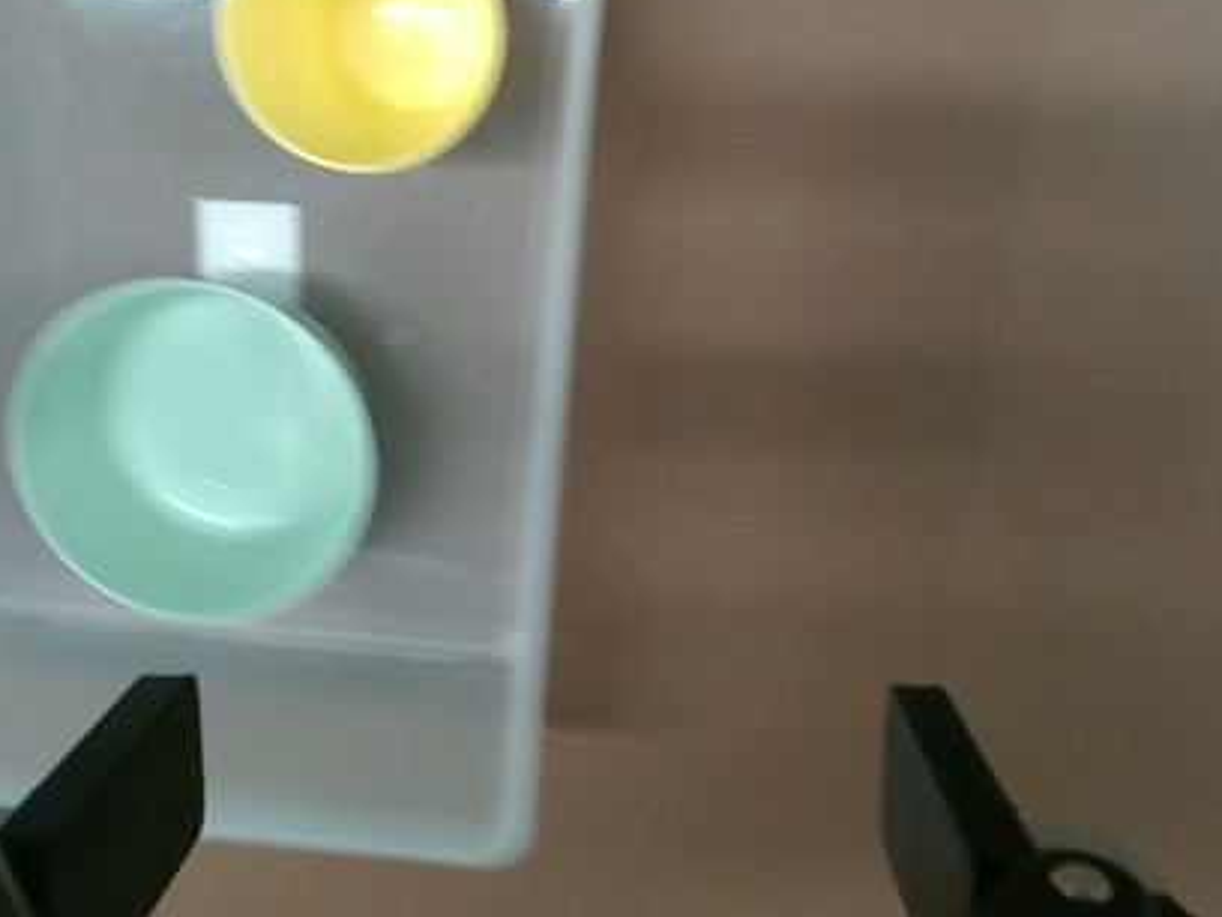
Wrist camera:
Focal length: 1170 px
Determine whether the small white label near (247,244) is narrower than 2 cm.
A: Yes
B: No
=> B
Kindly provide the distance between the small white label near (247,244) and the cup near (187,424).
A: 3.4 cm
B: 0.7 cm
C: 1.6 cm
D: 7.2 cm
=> D
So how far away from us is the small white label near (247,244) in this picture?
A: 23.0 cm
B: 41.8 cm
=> B
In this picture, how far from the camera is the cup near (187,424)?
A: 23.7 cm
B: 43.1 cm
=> B
